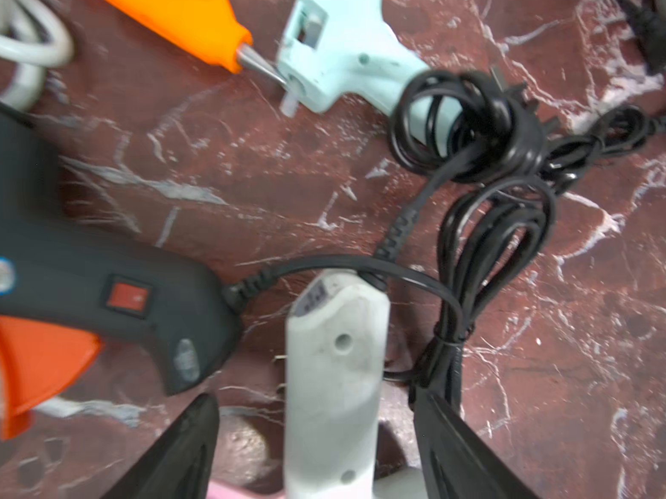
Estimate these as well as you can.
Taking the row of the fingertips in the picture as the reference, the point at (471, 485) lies below it.
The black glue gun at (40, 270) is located 0.101m from the end effector's fingertips.
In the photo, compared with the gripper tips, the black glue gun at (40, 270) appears higher.
